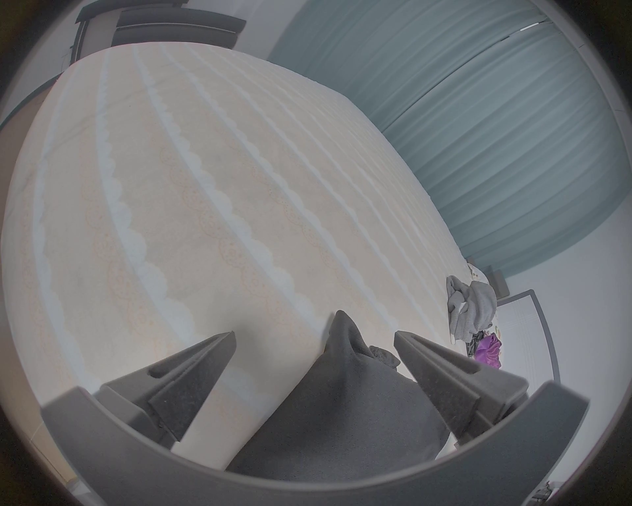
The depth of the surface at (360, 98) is 1.082 m.
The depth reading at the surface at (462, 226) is 1.140 m.
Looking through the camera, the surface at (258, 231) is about 0.145 m away.
